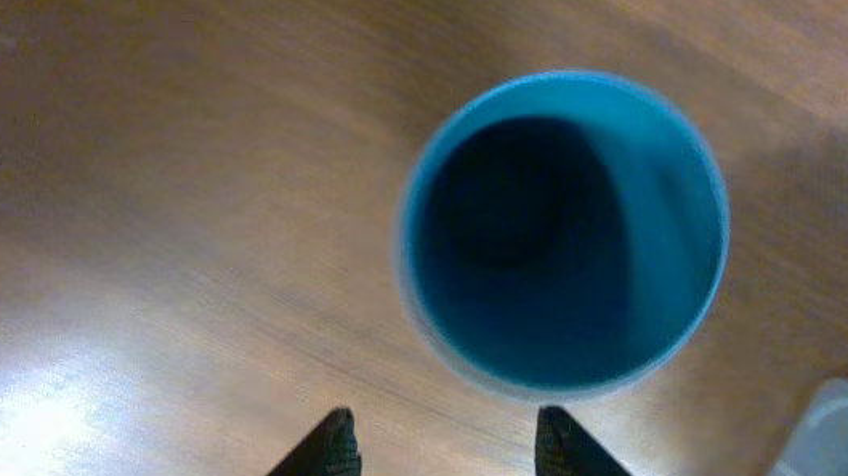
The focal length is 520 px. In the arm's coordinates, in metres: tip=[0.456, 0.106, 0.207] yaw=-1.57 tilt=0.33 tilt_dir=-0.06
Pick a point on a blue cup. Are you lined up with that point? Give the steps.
Blue cup: at (526, 265)
Spot straight below the gripper: (444, 343)
Error right in the picture ~ 0.049 m
Error up in the picture ~ 0.000 m
Picture right, in the arm's axes = (cos(yaw), sin(yaw)) = (cos(-1.57), sin(-1.57)) = (0.001, -1.000)
Picture up, in the arm's axes = (-sin(yaw), cos(yaw)) = (1.000, 0.001)
Move = error right * picture right + error up * picture up = 0.049 * (0.001, -1.000) + 0.000 * (1.000, 0.001) = (0.000, -0.049) m
Target = tip + move = (0.456, 0.106) + (0.000, -0.049) = (0.456, 0.057) m
Length of the move = sqrt(0.000**2 + (-0.049)**2) = 0.049 m
Lined up (within 0.02 m)? 0.049 >= 0.02, so no
